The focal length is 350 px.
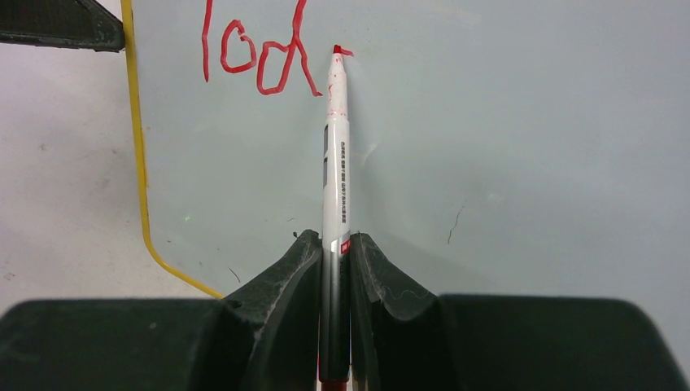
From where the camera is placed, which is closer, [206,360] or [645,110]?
[206,360]

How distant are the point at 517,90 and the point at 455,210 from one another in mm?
57

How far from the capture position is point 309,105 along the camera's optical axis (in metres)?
0.165

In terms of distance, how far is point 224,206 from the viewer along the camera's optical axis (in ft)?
0.712

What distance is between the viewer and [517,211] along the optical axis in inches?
5.96

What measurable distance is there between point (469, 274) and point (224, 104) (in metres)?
0.151

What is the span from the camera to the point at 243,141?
18.9 centimetres

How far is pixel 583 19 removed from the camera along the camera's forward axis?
11.5 cm

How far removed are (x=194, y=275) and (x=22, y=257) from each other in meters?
0.168

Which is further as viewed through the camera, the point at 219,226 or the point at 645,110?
the point at 219,226

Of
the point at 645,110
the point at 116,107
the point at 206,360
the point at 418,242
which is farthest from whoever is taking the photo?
the point at 116,107

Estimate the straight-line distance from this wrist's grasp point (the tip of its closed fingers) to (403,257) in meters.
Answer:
0.051

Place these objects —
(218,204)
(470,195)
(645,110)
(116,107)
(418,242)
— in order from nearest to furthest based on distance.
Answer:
1. (645,110)
2. (470,195)
3. (418,242)
4. (218,204)
5. (116,107)

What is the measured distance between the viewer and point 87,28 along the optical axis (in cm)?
17.0

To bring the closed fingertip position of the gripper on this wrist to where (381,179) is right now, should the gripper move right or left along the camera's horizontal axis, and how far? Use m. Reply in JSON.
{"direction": "right", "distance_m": 0.021}

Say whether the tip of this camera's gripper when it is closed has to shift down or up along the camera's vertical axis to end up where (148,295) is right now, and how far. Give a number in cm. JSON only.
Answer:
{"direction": "down", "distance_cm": 6.3}

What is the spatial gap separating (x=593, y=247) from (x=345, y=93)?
12.2cm

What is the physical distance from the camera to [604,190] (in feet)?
0.444

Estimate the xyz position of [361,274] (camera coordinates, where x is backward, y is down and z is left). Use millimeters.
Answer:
(-95, 21, -5)

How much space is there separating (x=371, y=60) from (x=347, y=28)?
0.016 m

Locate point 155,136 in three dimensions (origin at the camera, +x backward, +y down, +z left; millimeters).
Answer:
(-212, -35, 113)

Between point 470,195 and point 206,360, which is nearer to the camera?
point 206,360

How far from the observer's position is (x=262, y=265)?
229 mm

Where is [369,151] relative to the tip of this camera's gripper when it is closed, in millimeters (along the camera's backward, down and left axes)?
(-15, -38, -16)

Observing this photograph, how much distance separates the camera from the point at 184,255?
25.4 cm

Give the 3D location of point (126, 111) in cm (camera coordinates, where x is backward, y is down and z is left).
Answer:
(-34.4, -8.2, 21.2)

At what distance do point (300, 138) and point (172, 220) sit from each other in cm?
12.5
